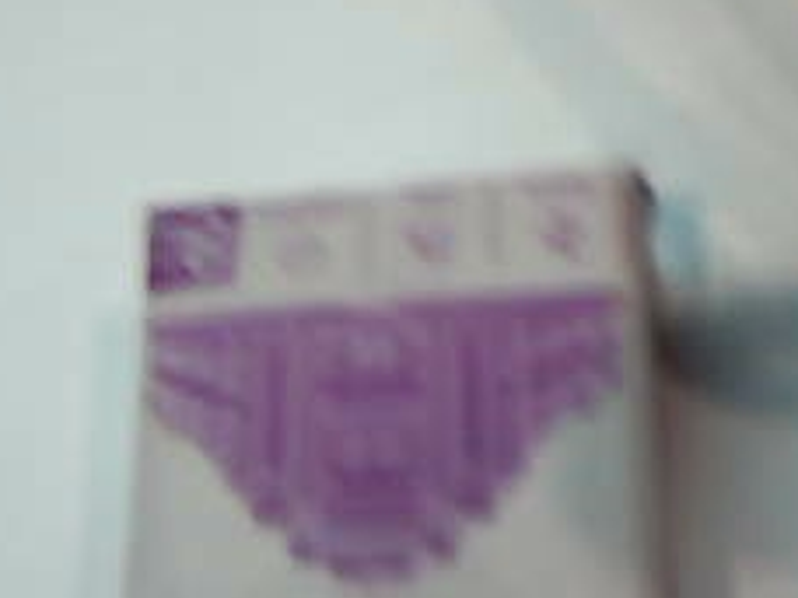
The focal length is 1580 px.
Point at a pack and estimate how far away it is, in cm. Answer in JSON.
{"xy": [411, 596], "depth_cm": 14.1}
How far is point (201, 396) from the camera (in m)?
0.155
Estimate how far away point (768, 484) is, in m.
0.168
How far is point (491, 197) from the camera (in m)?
0.158
